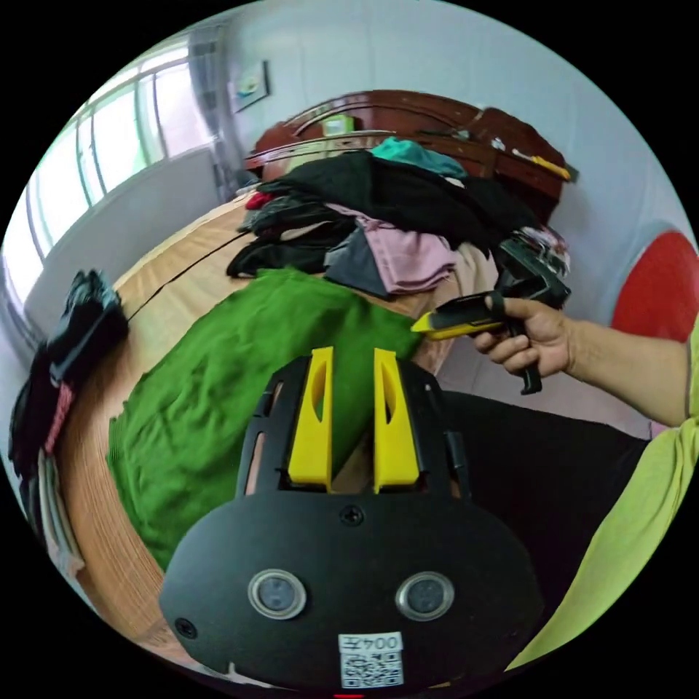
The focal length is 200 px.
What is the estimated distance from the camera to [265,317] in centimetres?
32.9

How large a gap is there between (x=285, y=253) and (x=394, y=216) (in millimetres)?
293

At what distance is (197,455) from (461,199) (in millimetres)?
793

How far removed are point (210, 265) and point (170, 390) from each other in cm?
49.9

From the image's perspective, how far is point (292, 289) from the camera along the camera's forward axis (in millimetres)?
364

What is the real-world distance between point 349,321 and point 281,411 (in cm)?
26.0

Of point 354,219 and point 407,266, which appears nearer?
point 407,266

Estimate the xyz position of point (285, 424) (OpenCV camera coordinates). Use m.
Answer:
(-0.027, 0.027, 0.076)

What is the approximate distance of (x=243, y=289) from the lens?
0.409m

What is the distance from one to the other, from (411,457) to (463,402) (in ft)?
0.643

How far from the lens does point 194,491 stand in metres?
0.186

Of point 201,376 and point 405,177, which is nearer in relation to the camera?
point 201,376

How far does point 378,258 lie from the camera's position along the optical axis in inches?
15.88

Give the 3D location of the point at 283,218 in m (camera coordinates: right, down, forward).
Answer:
(-0.216, -0.430, 0.535)

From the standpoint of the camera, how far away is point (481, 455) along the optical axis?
16.9cm

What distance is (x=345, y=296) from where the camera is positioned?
34.2cm

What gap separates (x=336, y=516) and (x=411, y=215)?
0.563 metres

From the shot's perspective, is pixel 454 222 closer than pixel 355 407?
No

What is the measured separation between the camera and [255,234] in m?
0.577

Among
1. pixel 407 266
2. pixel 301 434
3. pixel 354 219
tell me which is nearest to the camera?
pixel 301 434

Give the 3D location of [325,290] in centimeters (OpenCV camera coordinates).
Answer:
(-4.9, -11.7, 35.2)

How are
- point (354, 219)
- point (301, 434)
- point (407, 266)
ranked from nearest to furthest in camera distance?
point (301, 434) < point (407, 266) < point (354, 219)

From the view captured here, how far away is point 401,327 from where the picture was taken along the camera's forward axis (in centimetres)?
31.4
